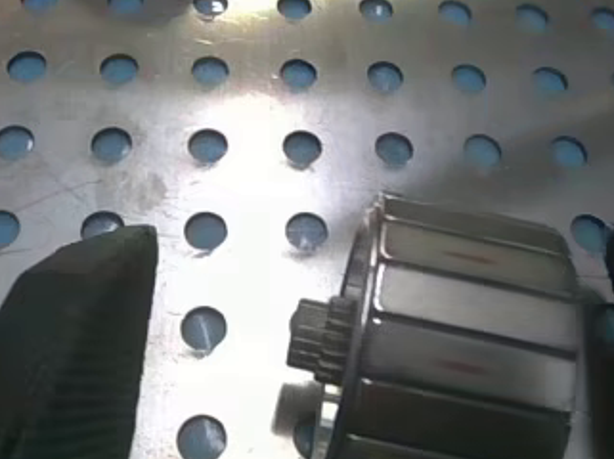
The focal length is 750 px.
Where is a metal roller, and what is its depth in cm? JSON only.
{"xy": [442, 352], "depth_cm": 7.7}
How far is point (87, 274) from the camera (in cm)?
8.4
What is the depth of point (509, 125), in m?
0.13
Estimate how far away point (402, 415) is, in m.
0.08
